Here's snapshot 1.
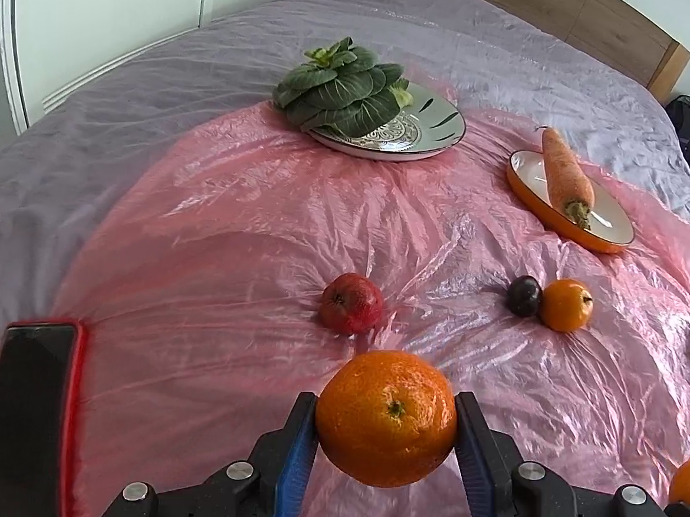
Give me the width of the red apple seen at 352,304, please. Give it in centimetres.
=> 3.6
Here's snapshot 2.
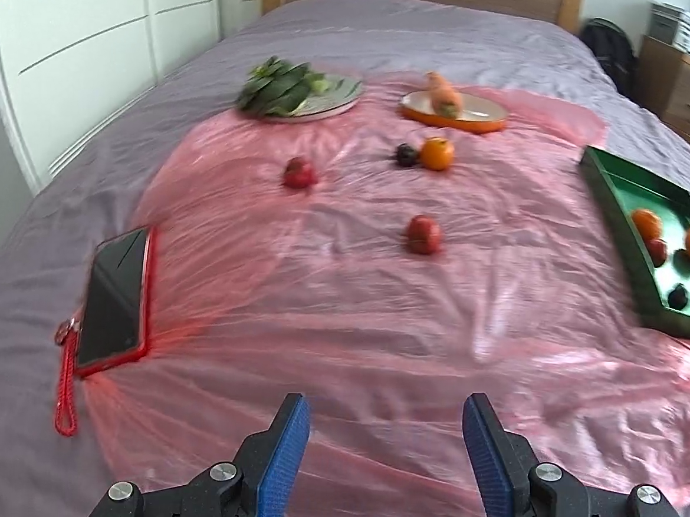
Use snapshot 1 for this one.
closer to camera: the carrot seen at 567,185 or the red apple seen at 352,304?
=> red apple
